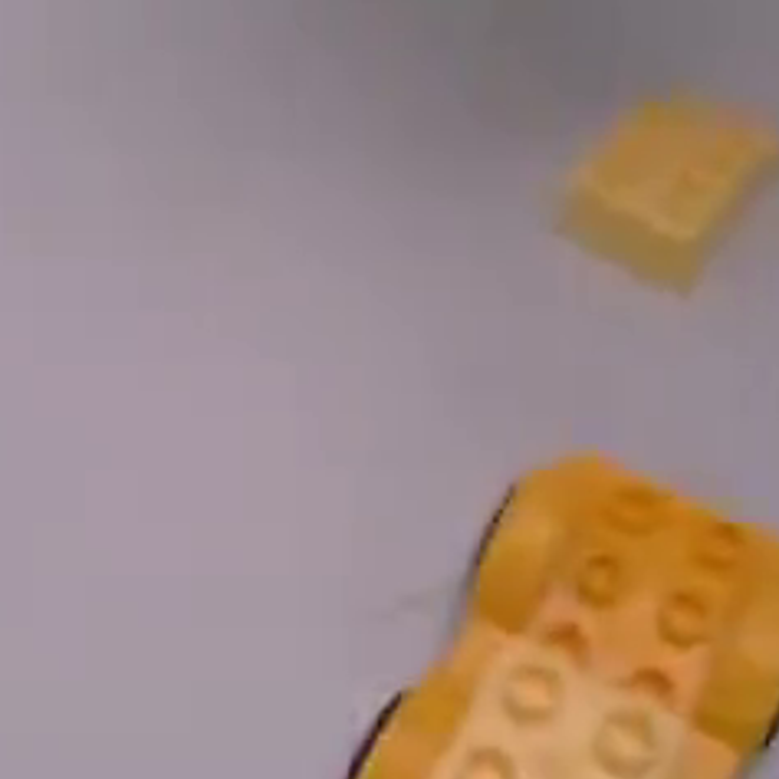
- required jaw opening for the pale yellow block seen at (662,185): 3.4 centimeters
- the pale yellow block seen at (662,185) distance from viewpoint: 28.6 centimeters
